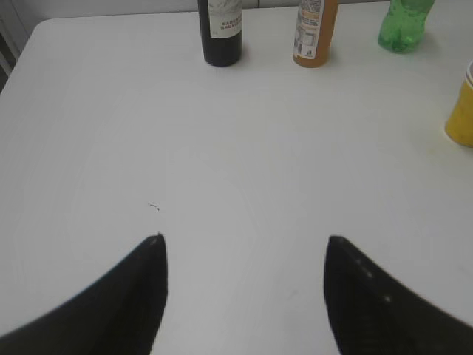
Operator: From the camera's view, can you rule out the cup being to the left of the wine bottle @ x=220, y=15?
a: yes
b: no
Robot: a
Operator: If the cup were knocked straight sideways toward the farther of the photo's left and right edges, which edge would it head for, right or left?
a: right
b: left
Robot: b
